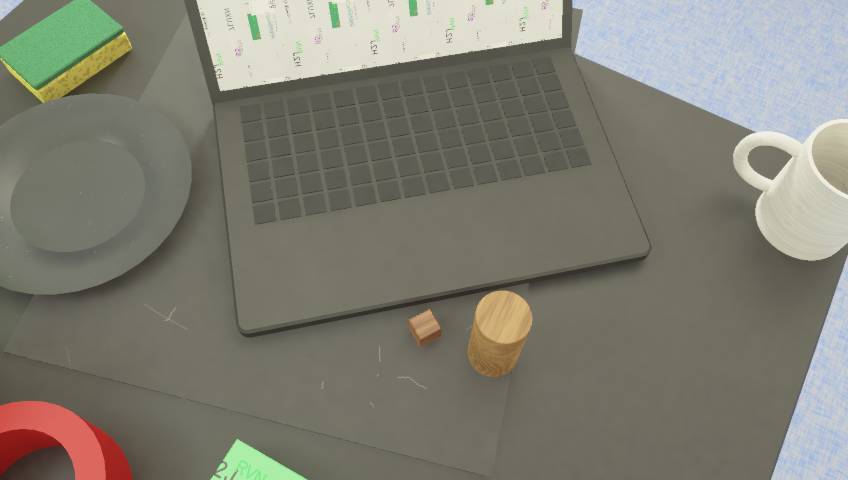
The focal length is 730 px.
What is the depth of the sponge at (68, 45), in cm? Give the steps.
True size ≈ 9.0 cm
Opposite edges: (19, 80), (110, 17)
Size in pixels = √((110 − 19)² + (80 − 17)²) = 111 px
Depth = focal length × true size ÷ size in pixels = 730 × 9.0 ÷ 111 = 59.2 cm
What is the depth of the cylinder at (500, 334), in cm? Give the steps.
True size ≈ 3.2 cm
Opposite edges: (473, 325), (524, 342)
Size in pixels = √((524 − 473)² + (342 − 325)²) = 54 px
Depth = focal length × true size ÷ size in pixels = 730 × 3.2 ÷ 54 = 43.3 cm
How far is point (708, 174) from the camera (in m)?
0.58
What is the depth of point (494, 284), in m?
0.52
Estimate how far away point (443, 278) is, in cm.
52.3
